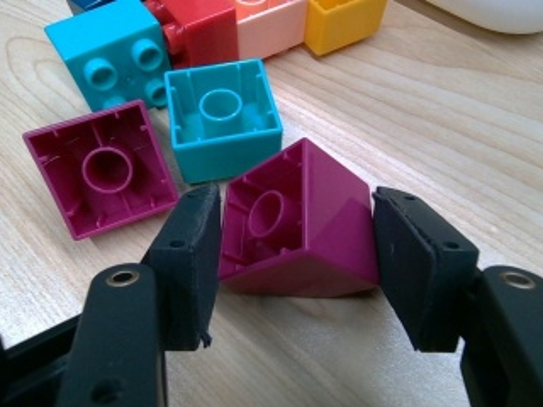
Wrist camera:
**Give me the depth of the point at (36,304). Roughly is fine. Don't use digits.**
ten centimetres

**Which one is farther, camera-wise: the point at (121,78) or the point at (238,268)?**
the point at (121,78)

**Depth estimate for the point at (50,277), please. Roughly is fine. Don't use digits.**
eleven centimetres

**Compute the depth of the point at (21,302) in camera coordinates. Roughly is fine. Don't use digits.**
ten centimetres

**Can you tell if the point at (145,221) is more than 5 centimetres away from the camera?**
yes

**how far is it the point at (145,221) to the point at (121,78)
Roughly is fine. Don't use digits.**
five centimetres

